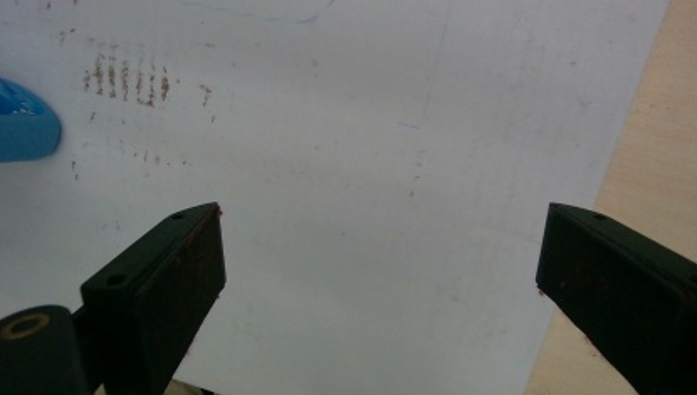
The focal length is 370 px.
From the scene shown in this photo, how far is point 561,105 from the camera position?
24.3 centimetres

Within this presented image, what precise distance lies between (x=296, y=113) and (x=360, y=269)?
0.129 meters

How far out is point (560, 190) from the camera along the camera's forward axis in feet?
0.829

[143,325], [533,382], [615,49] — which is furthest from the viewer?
[533,382]

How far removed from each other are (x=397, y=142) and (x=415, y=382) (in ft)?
0.633

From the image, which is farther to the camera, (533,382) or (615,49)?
(533,382)

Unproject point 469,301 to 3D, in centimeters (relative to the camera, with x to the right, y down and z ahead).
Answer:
(9.1, 7.9, 27.6)

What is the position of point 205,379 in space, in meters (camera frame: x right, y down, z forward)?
(-0.129, 0.164, 0.326)

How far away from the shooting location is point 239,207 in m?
0.291

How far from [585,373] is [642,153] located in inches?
6.57

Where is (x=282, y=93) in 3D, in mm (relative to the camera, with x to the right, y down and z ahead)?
(-49, -77, 270)

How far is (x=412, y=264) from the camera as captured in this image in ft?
0.911

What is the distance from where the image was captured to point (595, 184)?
0.248 m

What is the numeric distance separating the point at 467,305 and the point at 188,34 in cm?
29.4

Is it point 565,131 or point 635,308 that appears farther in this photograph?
point 565,131

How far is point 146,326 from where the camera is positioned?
61 millimetres

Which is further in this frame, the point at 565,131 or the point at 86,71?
the point at 86,71

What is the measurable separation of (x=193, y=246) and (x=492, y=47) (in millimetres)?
237

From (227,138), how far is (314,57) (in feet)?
0.298

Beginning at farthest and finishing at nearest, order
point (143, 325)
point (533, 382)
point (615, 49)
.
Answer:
point (533, 382)
point (615, 49)
point (143, 325)

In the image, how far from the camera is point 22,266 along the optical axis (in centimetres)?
33.5

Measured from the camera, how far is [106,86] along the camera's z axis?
0.291 m

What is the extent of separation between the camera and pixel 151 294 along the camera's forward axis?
0.063 m
